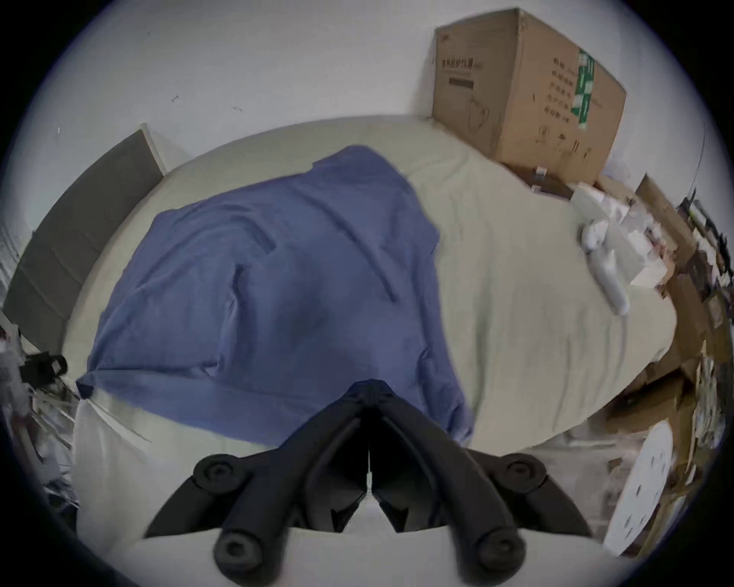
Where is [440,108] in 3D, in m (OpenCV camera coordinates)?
(0.328, -0.822, 0.695)

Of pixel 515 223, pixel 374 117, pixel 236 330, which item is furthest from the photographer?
pixel 374 117

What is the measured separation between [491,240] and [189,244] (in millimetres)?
514

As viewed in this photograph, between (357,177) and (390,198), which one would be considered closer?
(390,198)

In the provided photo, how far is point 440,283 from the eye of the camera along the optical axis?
0.235m

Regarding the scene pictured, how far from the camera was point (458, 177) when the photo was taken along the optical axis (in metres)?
0.382

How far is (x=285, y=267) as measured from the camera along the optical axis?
25.8 cm

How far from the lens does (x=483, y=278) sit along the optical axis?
0.237 metres

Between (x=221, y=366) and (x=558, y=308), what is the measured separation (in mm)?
405

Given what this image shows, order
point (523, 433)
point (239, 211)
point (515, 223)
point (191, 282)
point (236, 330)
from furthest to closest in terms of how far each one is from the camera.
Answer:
point (239, 211) > point (515, 223) > point (191, 282) > point (236, 330) > point (523, 433)

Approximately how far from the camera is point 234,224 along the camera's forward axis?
32.4 cm

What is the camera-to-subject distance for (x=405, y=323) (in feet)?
0.687

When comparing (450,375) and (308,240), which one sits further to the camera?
(308,240)

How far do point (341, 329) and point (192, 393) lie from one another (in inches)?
7.26

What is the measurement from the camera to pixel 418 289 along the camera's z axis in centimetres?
23.1

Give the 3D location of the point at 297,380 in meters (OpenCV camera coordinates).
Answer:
(-0.063, 0.079, 0.181)

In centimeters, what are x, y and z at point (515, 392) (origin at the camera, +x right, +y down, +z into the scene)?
(14.1, 9.4, 16.2)

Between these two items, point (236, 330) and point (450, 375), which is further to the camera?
point (236, 330)

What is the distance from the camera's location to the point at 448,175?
1.262ft

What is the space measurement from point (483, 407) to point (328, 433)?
0.158 metres

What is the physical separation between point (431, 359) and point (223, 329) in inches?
8.91

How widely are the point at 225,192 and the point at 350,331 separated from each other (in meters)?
0.469

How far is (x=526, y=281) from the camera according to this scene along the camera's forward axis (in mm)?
232
